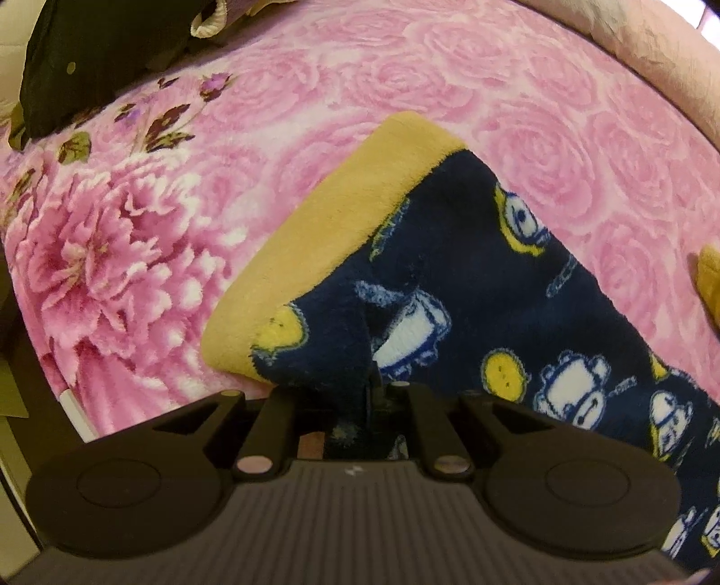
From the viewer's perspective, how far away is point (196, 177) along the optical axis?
0.747 feet

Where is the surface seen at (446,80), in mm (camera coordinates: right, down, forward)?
(89, -192, 257)

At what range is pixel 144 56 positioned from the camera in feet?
0.841

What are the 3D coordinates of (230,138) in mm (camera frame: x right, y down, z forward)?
(-97, -122, 240)

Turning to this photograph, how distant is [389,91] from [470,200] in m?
0.140

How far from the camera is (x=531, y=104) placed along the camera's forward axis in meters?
0.250

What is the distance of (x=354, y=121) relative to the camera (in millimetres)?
238

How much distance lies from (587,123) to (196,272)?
37.8cm

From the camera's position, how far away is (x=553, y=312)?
17.0 centimetres

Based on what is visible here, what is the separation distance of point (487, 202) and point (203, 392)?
7.90 inches

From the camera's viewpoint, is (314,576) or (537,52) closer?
(314,576)

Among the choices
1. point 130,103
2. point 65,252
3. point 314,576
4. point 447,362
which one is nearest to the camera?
point 314,576

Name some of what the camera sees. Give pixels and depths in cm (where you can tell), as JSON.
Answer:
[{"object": "navy fleece garment", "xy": [459, 288], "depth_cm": 17.5}, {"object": "wide yellow cuff", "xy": [342, 216]}, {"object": "pink floral blanket", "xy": [135, 234], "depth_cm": 21.4}]

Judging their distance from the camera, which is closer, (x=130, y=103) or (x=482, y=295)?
(x=482, y=295)

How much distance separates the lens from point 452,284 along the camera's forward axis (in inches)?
6.92

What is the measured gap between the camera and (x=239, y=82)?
26.7 centimetres

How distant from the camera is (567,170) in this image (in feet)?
0.733

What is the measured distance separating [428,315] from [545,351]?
2.88 inches
